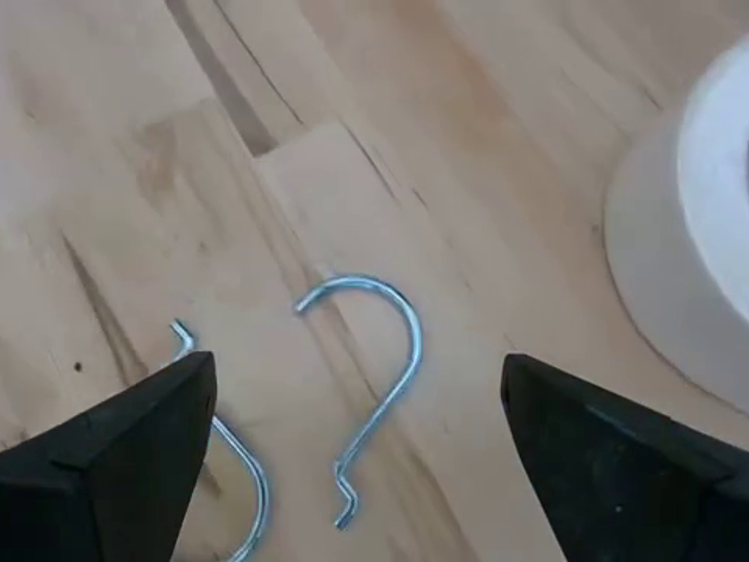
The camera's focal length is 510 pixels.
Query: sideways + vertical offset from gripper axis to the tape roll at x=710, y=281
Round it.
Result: It needs 0.09m right and 0.01m up.
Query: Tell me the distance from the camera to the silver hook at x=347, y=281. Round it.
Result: Estimated at 0.16m.
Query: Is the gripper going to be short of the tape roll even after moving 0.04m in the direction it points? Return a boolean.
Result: false
